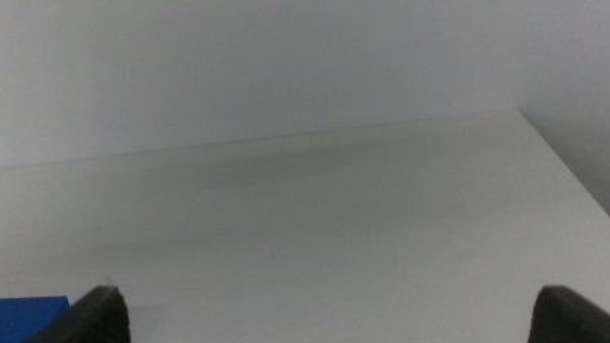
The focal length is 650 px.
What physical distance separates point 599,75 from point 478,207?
23.9 cm

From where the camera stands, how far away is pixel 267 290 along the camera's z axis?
16.98 inches

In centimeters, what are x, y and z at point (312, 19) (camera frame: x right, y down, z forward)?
(0.7, -13.9, 59.9)

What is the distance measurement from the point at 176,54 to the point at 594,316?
54.8cm

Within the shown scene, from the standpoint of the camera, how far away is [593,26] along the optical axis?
61.4cm

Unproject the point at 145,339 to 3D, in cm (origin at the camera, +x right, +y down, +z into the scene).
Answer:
(-9.7, 10.3, 39.9)

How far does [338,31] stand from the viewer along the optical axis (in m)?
0.60

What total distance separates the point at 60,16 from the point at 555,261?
46.0 centimetres

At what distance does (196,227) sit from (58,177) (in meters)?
0.20

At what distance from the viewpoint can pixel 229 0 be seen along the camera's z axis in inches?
23.16

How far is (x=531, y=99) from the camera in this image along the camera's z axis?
645mm

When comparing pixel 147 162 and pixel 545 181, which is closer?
pixel 545 181

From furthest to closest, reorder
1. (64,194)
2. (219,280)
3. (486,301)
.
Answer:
(64,194) → (219,280) → (486,301)

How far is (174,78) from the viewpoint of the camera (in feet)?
2.04

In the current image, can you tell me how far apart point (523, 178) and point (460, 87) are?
5.45 inches

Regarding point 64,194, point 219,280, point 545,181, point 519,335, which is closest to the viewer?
point 519,335

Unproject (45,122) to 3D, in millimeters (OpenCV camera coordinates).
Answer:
(-255, -48, 636)

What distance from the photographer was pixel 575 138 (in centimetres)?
66.6

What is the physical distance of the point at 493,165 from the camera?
555 mm

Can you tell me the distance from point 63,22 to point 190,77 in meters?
0.12

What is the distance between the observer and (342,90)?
2.075ft

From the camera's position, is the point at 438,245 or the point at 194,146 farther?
the point at 194,146
